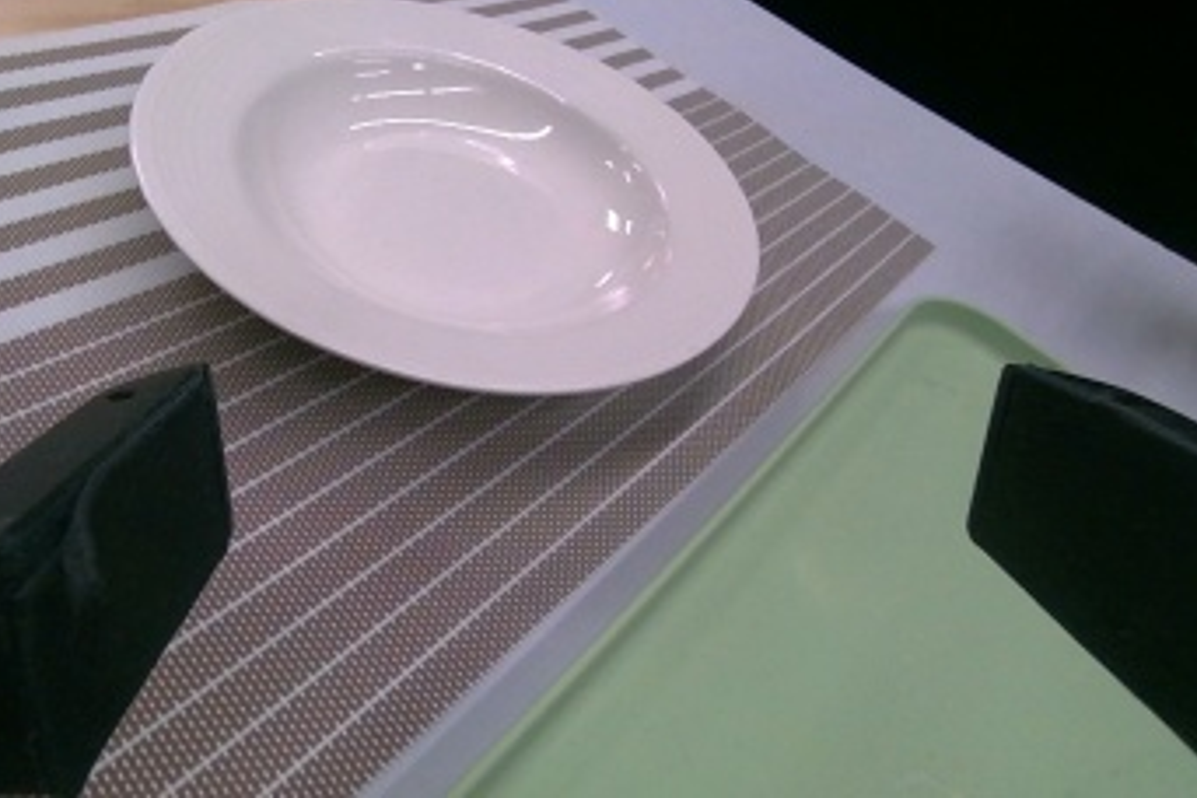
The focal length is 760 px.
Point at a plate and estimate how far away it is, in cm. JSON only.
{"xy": [421, 180], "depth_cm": 29.3}
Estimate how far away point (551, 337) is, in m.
0.226
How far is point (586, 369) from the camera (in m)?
0.212
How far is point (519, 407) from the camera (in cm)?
24.1
